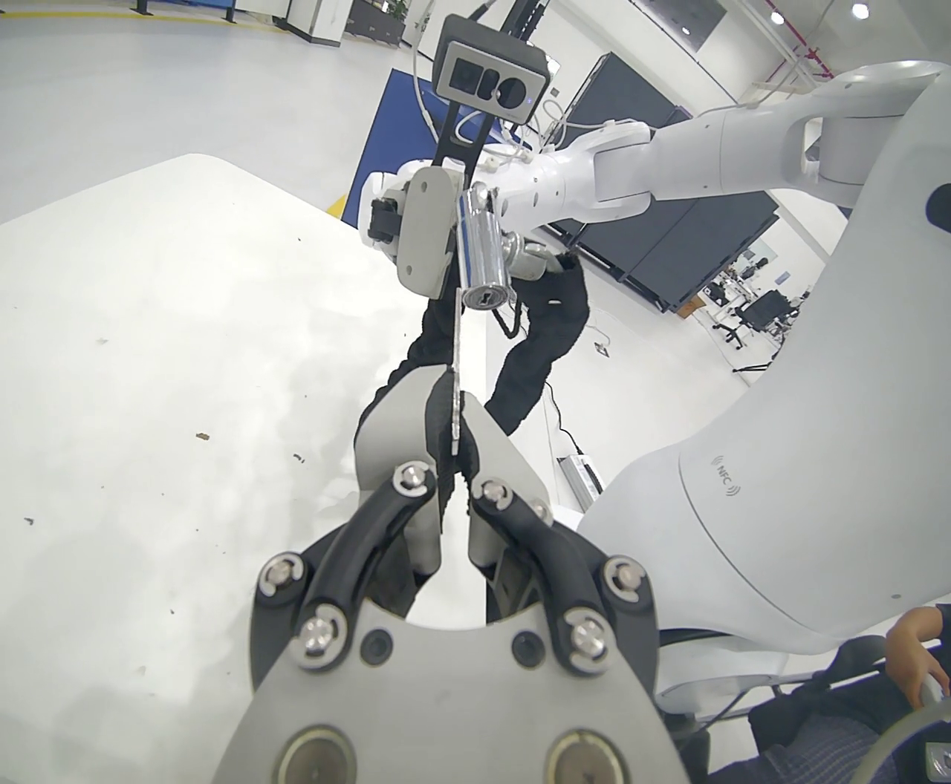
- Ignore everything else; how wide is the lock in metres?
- Approx. 0.017 m
